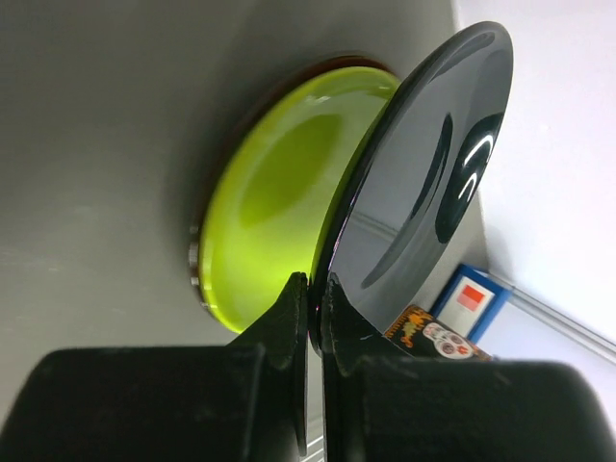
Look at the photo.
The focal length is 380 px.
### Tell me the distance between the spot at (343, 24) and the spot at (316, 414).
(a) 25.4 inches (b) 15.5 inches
b

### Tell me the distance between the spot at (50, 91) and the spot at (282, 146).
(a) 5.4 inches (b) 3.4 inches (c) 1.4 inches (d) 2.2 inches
b

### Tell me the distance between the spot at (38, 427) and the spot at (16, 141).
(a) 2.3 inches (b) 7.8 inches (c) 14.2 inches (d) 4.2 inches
d

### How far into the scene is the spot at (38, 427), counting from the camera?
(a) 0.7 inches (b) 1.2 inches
b

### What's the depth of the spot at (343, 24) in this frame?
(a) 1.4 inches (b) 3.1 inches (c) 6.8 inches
c

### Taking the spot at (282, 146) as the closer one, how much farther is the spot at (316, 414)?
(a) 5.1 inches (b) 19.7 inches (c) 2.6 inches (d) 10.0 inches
d

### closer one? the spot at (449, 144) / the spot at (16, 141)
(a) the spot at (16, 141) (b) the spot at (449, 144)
a

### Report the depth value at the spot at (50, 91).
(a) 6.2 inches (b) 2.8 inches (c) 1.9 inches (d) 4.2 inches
d

